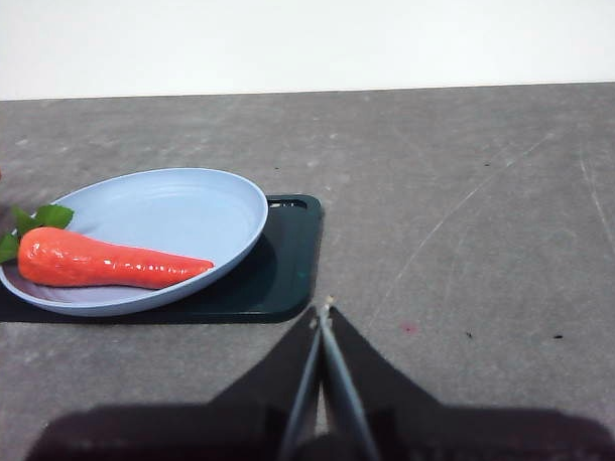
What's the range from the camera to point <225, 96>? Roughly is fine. 75 centimetres
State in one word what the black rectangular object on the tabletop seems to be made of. plastic
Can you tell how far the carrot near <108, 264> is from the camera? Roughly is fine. 31 centimetres
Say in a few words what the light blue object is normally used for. serving or holding food
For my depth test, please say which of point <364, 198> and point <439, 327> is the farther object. point <364, 198>
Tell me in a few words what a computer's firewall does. blocks unwanted network traffic
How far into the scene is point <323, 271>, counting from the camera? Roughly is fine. 34 centimetres
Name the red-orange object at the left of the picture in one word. carrot
